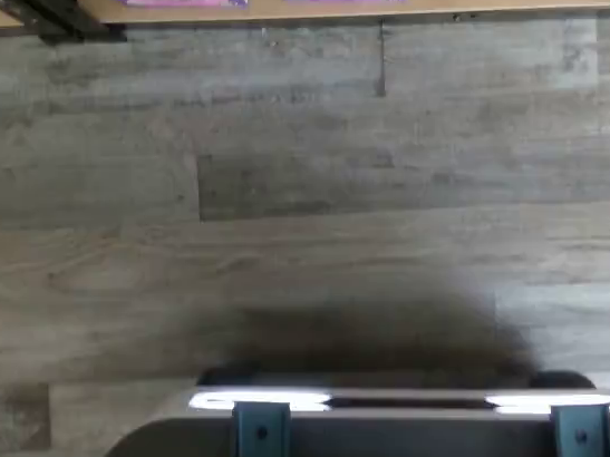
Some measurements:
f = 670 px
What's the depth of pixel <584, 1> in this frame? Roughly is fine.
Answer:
About 0.76 m from the camera.
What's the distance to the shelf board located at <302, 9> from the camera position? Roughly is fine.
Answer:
It's about 0.77 m away.
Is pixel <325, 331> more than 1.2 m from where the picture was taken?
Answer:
No.
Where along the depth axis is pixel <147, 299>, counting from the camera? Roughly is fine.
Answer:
It's about 0.86 m away.
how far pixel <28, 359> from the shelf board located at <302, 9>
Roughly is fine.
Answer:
About 0.55 m apart.
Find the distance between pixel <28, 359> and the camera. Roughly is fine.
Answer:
About 0.87 m.
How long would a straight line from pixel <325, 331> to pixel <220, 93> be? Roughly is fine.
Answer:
That's roughly 0.33 m.
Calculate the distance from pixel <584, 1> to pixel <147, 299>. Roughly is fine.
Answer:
Close to 0.63 m.
